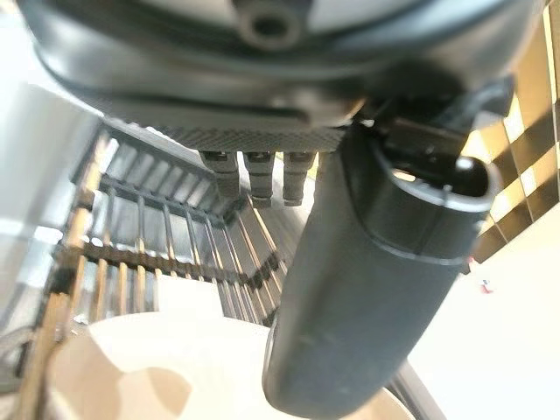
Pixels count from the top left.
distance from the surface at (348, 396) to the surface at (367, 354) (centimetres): 2.0
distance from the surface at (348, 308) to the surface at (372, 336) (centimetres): 1.0
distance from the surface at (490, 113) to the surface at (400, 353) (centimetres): 5.7
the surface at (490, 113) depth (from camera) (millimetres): 53
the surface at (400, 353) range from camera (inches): 2.6
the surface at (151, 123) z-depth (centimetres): 6.1
